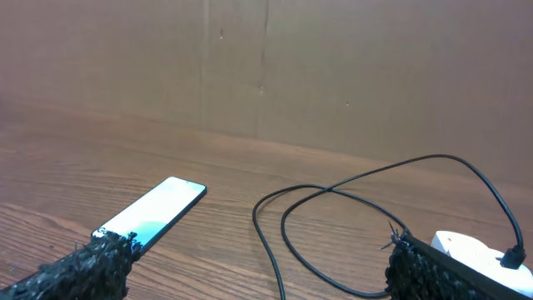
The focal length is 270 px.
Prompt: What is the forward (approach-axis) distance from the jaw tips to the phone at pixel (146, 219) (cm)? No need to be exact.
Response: That'd be 22 centimetres.

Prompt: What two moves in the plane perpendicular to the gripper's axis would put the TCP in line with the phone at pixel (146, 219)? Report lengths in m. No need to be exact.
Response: Go 0.16 metres to the left and 0.17 metres down.

